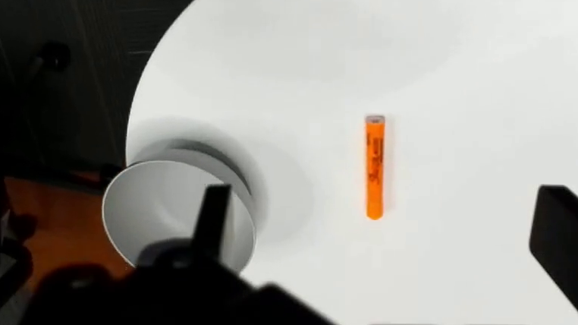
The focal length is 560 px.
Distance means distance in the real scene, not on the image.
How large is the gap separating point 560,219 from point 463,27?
392 millimetres

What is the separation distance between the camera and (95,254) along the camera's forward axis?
1691mm

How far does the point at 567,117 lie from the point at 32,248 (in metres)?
1.629

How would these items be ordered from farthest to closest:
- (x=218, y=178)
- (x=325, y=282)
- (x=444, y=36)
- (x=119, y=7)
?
1. (x=119, y=7)
2. (x=325, y=282)
3. (x=218, y=178)
4. (x=444, y=36)

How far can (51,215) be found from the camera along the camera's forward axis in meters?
1.643

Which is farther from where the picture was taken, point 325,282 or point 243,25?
point 325,282

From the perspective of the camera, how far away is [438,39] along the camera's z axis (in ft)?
1.676

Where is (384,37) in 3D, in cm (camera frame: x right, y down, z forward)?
(8.9, -11.7, 51.7)

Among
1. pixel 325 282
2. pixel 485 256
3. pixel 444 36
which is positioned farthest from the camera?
pixel 325 282

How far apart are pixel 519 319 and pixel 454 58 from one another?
340 mm

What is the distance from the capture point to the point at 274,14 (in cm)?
51.7

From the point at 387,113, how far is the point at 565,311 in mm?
323

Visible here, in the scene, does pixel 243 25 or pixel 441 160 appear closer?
pixel 243 25

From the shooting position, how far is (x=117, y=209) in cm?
57.2

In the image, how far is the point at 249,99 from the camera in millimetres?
571

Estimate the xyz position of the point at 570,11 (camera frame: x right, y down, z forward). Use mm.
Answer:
(243, -130, 482)

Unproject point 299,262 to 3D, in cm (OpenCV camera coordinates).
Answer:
(1.2, 12.1, 68.0)

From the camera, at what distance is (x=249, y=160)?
2.009 ft

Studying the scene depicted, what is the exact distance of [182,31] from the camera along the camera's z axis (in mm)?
535

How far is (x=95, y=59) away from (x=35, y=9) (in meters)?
0.184

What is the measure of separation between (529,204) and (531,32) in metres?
0.186

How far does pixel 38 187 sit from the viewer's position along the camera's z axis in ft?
5.238

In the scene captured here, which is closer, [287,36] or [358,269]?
[287,36]
